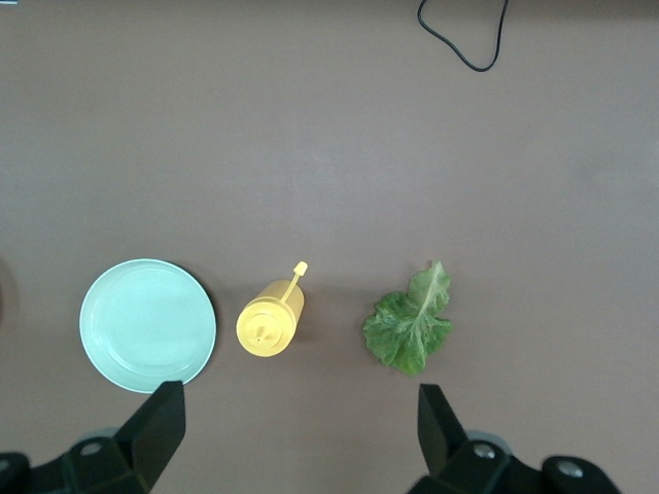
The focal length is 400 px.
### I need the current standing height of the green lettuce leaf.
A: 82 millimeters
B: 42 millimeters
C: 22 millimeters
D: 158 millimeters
C

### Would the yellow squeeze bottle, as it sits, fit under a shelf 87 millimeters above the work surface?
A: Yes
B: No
B

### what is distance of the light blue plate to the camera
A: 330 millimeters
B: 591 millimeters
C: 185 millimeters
B

